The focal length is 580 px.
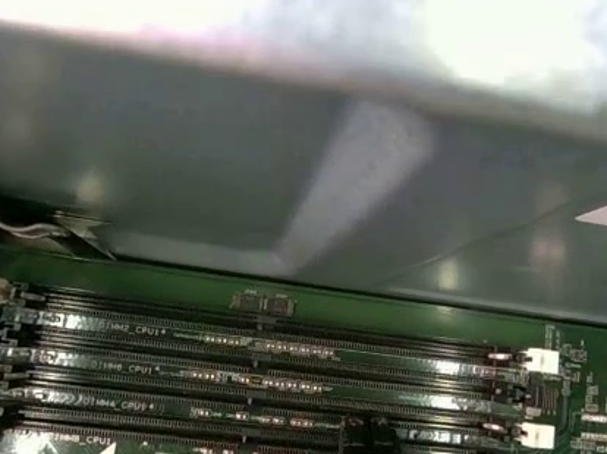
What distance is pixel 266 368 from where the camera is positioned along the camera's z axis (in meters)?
0.17

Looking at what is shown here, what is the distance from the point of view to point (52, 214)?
142 millimetres

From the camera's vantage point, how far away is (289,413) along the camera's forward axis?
6.44 inches

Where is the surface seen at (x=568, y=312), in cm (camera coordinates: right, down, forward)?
(7.5, 2.4, 15.9)

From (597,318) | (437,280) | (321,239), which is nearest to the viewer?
(321,239)

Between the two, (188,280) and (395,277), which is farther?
(188,280)

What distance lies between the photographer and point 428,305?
0.552 feet

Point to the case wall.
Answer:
(313, 154)

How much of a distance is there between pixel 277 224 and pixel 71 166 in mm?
39

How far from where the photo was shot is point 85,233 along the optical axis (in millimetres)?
154

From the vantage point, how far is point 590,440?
0.17m

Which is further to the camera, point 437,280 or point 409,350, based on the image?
point 409,350

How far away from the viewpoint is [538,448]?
15.6cm

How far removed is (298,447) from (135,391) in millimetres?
48

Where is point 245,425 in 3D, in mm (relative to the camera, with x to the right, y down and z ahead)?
(-16, 56, 162)

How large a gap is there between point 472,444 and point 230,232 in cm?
9.9

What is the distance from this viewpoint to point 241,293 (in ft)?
0.56

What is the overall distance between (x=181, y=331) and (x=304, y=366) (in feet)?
0.12
